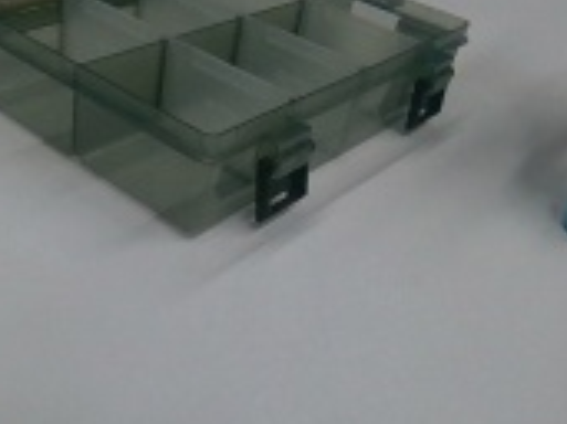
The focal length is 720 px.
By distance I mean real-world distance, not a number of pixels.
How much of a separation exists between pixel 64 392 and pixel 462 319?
0.14m

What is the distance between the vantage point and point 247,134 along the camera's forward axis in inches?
9.68

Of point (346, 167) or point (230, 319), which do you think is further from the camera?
point (346, 167)

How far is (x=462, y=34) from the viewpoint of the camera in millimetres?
369

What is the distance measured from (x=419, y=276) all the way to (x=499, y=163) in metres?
0.11

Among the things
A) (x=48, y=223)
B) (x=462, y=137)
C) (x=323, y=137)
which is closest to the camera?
(x=48, y=223)

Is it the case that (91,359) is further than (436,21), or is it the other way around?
(436,21)

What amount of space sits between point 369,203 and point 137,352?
132mm

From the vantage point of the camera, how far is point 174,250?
249 mm

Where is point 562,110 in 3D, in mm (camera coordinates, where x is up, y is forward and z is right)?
(53, 428, 148)

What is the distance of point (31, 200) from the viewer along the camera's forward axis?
253mm

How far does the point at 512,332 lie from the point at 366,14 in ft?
0.67

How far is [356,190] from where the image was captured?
0.31 meters

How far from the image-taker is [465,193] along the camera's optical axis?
0.33 metres

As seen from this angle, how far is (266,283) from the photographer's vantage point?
24.7cm

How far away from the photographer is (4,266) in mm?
221

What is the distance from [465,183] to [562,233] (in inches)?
1.72

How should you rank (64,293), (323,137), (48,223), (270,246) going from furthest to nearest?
(323,137), (270,246), (48,223), (64,293)

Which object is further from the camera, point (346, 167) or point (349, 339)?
point (346, 167)

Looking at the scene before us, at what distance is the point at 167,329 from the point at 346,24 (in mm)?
198

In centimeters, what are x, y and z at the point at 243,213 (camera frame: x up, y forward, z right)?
(-0.1, 27.6, -1.6)

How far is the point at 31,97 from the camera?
0.930 ft

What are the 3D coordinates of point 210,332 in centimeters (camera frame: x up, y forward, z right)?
(-3.7, 22.0, -2.3)
